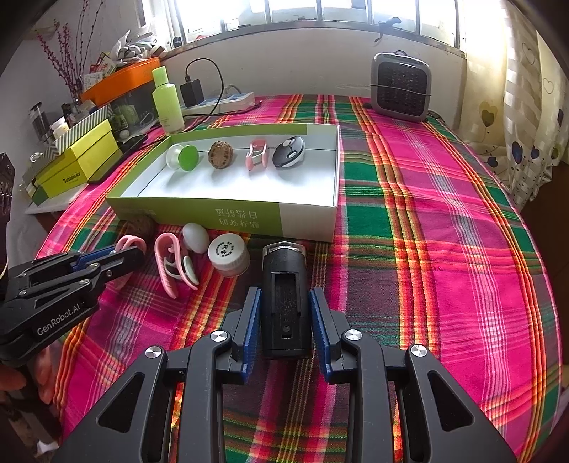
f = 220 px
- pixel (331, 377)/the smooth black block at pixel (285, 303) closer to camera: pixel (331, 377)
